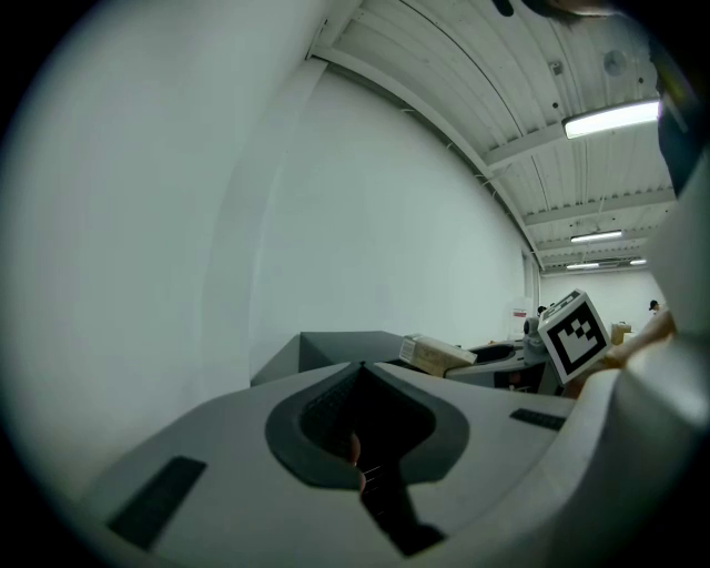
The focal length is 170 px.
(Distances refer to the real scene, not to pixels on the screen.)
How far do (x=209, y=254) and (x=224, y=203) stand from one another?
0.173m

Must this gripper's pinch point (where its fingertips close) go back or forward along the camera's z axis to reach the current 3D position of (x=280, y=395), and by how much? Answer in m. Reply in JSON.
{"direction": "back", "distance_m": 0.050}

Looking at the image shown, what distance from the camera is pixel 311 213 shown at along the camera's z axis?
0.635 metres

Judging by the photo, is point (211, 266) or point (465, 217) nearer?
point (211, 266)

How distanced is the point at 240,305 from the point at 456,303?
125.7 cm

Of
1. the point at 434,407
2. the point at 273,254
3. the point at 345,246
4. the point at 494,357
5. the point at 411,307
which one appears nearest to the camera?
the point at 434,407

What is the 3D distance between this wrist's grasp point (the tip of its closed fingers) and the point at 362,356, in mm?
281

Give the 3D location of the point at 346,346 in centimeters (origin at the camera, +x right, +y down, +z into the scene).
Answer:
(-3.1, 18.1, 44.3)

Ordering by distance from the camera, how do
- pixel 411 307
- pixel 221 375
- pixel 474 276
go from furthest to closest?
pixel 474 276 > pixel 411 307 > pixel 221 375

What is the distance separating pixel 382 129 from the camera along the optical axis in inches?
34.35

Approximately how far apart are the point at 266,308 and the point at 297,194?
17.98 inches

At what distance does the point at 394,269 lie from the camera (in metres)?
0.828

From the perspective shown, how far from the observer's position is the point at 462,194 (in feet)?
4.271

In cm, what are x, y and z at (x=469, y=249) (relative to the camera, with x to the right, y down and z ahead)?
(95.3, -27.2, 126.7)

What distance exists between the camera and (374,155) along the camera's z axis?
2.687 ft

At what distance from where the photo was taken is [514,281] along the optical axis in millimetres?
2040

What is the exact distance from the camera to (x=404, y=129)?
0.989 metres

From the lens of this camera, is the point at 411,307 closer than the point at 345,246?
No

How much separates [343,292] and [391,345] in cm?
29.8

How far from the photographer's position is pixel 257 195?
0.485 m

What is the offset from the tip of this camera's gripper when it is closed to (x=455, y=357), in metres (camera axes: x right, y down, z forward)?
(0.119, 0.047, 0.080)

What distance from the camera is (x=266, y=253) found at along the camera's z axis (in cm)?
54.8

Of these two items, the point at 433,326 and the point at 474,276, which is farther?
the point at 474,276

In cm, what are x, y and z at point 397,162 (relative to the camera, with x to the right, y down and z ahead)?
(24.8, -74.0, 90.8)

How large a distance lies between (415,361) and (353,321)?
0.488 metres

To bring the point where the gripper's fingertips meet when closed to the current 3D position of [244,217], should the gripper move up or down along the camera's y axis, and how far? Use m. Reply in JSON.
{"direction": "up", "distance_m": 0.256}

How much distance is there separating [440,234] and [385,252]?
527 mm
